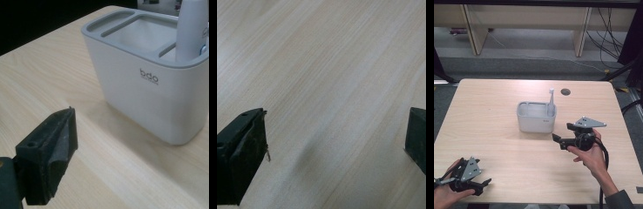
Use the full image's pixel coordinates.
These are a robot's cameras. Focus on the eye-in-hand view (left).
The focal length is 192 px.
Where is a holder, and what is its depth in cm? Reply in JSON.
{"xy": [154, 88], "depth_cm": 17.1}
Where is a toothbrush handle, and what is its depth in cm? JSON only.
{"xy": [191, 26], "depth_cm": 14.2}
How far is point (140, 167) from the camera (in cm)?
21.1
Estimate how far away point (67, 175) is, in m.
0.215
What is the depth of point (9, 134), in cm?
27.1
